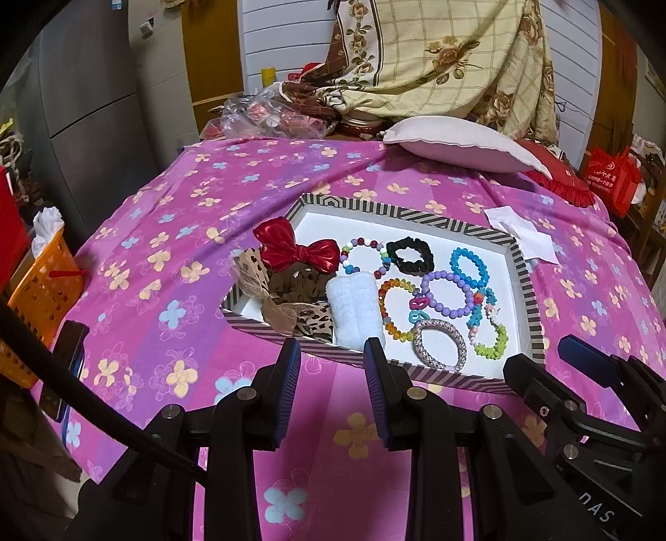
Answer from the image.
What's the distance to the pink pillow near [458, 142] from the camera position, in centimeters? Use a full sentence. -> The pink pillow near [458, 142] has a depth from the camera of 42.9 cm.
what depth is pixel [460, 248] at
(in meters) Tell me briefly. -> Pixel [460, 248] is at a depth of 0.338 m.
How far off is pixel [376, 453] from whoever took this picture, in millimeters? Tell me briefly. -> Along the camera's viewing axis, pixel [376, 453] is 176 mm out.
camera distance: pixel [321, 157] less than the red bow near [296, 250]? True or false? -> False.
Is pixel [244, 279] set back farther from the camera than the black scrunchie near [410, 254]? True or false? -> False.
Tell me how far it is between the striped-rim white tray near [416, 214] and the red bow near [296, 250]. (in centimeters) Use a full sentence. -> The real-world distance between the striped-rim white tray near [416, 214] and the red bow near [296, 250] is approximately 17.8 cm.
